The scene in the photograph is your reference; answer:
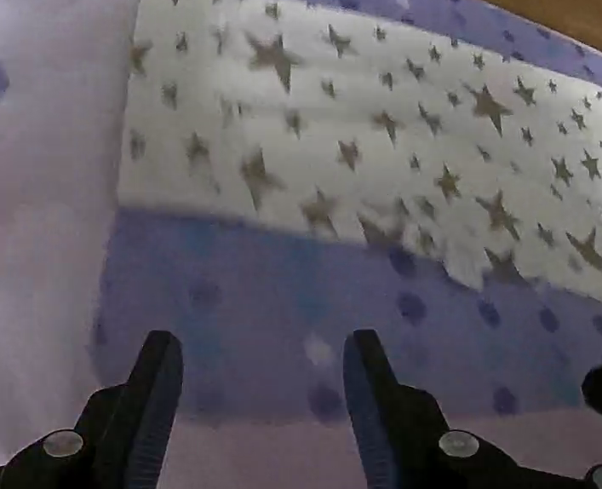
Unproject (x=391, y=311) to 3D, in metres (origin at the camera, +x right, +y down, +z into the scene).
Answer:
(0.037, 0.027, 0.211)

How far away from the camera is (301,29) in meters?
0.254

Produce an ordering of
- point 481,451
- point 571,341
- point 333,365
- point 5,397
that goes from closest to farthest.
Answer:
point 481,451
point 5,397
point 333,365
point 571,341

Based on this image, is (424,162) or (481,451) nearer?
(481,451)

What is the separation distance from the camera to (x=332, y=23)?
264mm

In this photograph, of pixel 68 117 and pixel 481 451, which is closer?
pixel 481 451

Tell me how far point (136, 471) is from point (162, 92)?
0.171m

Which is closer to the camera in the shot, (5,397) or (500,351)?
(5,397)

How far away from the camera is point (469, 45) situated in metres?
0.305

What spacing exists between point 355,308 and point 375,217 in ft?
0.143

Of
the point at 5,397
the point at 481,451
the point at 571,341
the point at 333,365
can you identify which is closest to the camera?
the point at 481,451

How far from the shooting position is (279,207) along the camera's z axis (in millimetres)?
211

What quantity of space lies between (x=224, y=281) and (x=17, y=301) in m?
0.076

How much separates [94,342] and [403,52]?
220 millimetres

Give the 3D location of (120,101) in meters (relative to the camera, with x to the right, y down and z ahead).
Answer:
(-0.075, -0.060, 0.204)

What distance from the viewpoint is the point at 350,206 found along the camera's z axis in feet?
0.734

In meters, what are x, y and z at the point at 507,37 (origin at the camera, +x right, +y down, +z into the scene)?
(0.150, -0.144, 0.332)

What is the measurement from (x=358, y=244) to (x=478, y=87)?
0.144 metres

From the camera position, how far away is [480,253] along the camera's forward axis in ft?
0.786

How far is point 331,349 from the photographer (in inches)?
7.68

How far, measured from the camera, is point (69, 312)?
0.546ft

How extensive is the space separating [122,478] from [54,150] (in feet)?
0.496

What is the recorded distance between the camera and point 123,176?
0.630 ft
